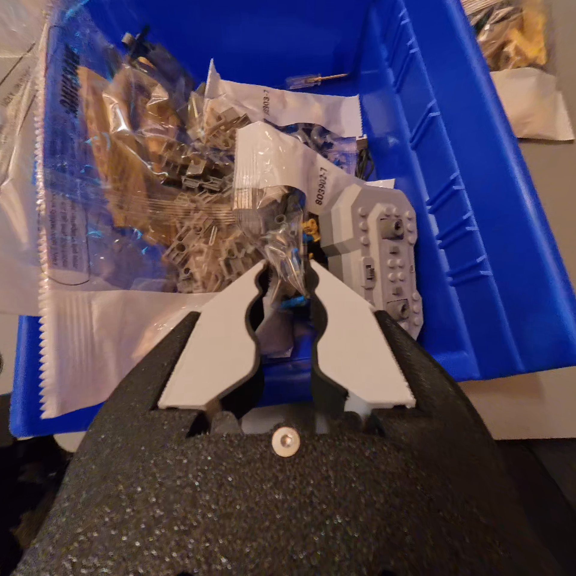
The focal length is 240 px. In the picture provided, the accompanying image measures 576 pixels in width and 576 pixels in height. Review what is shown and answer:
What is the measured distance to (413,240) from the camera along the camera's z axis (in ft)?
0.504

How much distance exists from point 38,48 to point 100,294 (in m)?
0.124

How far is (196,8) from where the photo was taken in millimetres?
182

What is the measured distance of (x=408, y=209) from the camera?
15.4 cm

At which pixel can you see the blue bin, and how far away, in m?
(436, 156), 0.139 m

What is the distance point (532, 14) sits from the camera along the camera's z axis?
20.6 centimetres

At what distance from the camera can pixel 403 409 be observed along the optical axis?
6.3cm

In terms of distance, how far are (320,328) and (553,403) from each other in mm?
194

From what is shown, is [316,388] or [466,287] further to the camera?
[466,287]

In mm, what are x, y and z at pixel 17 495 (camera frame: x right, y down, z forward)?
(-511, 391, 456)

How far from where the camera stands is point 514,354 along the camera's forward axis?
0.107 meters

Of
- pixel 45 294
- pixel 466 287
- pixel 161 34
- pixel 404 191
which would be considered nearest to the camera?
pixel 45 294

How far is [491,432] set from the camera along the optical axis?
0.553ft

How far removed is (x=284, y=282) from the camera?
0.465 feet

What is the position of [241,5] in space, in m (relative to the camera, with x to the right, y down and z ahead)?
(-0.036, -0.214, 0.183)

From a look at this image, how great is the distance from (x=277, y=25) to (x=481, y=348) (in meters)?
0.276

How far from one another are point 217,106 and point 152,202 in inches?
3.59

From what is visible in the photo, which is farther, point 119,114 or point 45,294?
point 119,114
